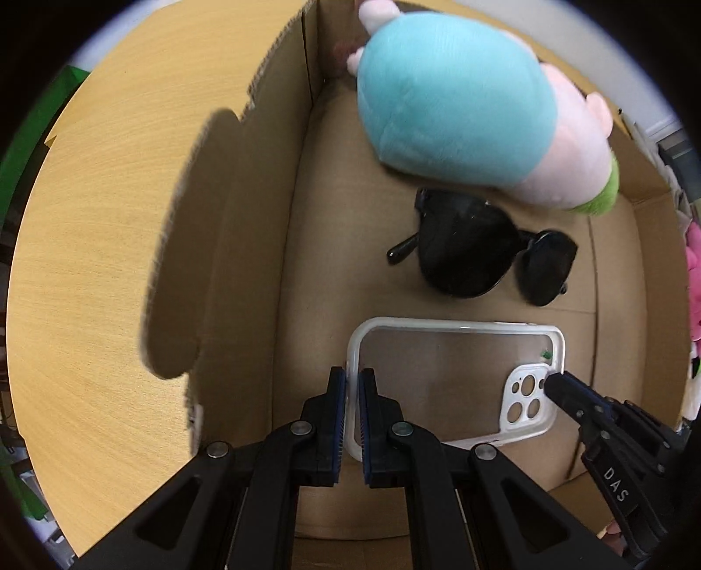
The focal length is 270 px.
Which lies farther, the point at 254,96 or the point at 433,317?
the point at 433,317

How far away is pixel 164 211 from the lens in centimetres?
13.7

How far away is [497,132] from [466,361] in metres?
0.122

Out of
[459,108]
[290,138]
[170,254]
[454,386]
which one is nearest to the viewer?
[170,254]

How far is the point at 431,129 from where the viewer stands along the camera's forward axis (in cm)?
8.9

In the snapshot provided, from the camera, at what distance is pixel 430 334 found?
14.3 cm

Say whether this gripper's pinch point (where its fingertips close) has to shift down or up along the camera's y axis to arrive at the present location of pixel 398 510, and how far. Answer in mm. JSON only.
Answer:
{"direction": "down", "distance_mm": 99}

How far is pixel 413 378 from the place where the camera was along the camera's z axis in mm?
141

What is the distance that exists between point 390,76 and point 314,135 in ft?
0.264

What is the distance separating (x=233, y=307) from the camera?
0.277 feet

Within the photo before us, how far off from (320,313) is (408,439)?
3.27 inches

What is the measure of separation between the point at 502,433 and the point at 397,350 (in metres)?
0.094

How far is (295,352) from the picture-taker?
13.5 cm

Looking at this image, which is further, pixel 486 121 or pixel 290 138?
pixel 290 138

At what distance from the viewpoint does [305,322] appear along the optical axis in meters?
0.137

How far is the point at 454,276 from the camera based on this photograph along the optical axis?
0.128 metres

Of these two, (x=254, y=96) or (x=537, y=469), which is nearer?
(x=254, y=96)

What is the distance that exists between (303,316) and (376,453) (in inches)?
3.31

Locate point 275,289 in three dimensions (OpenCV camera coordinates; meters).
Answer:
(-0.037, -0.006, 0.129)

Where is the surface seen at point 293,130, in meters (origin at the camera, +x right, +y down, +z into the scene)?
(-0.030, -0.089, 0.119)

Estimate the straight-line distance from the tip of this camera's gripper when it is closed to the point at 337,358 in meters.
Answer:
0.011

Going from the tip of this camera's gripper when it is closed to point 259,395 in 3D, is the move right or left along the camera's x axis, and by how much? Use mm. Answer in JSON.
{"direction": "left", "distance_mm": 41}

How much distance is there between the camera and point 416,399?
140mm

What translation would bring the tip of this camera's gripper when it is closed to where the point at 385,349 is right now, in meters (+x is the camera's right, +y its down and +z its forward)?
(0.018, -0.010, 0.009)

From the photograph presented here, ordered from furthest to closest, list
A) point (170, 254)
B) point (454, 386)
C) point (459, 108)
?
point (454, 386)
point (459, 108)
point (170, 254)

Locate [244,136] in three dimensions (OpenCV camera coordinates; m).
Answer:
(-0.035, -0.054, 0.072)

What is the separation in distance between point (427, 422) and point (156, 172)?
24.4 centimetres
